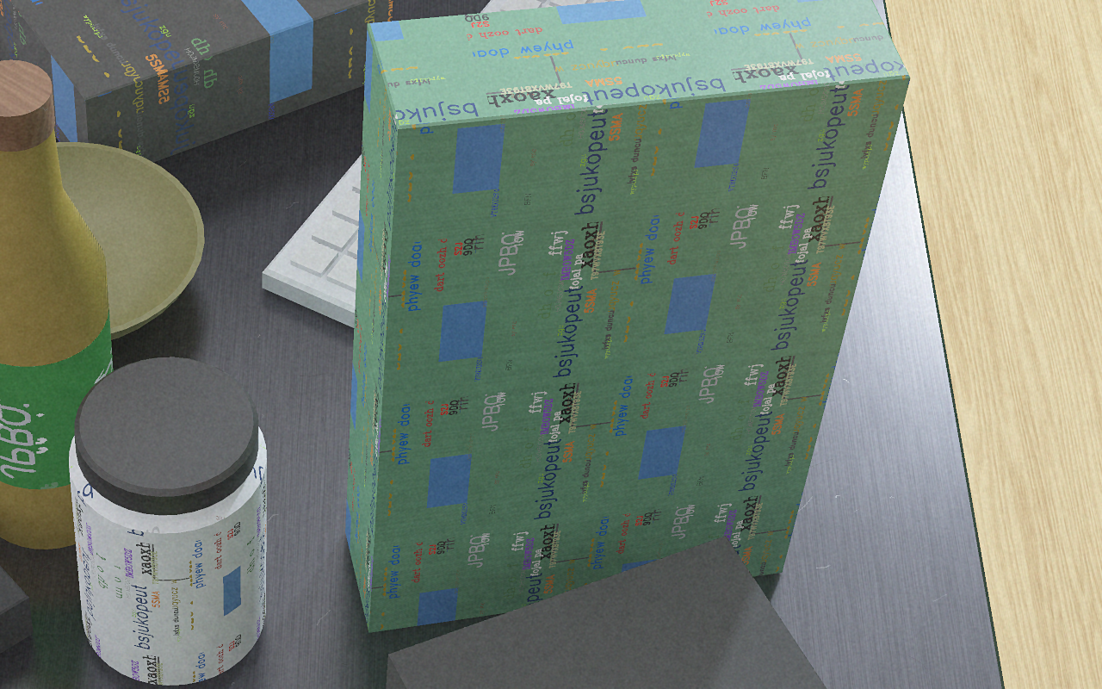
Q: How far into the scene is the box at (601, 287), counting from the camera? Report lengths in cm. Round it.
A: 90 cm.
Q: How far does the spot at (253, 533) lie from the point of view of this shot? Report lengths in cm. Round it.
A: 95 cm.
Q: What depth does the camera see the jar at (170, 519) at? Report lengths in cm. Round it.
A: 92 cm.
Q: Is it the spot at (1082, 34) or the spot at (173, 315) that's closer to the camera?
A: The spot at (173, 315).
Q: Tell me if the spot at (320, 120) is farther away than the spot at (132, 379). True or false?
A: True.
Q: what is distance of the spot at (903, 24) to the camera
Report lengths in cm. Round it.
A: 262 cm.
